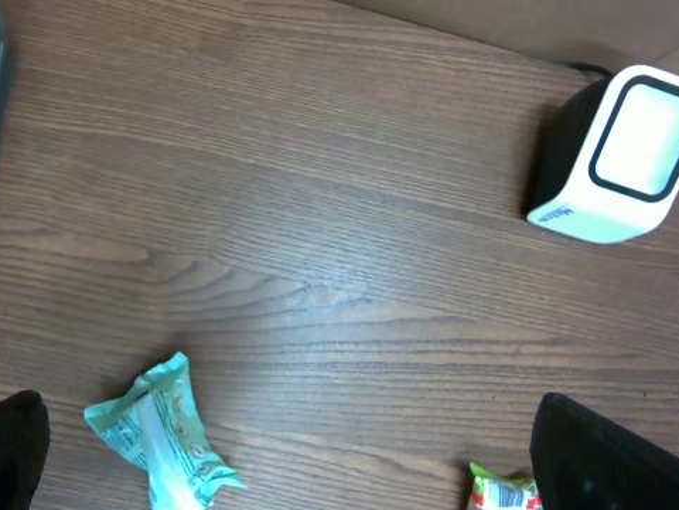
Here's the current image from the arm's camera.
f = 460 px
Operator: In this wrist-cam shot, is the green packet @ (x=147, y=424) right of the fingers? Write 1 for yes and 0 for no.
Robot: 0
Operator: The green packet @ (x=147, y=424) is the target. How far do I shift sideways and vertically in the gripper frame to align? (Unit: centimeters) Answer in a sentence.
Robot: In the tool frame, pointing the fingers straight at the green packet @ (x=147, y=424) calls for a shift of 9.2 cm left and 16.8 cm down.
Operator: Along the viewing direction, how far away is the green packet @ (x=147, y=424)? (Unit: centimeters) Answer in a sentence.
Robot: The camera is separated from the green packet @ (x=147, y=424) by 31.3 cm.
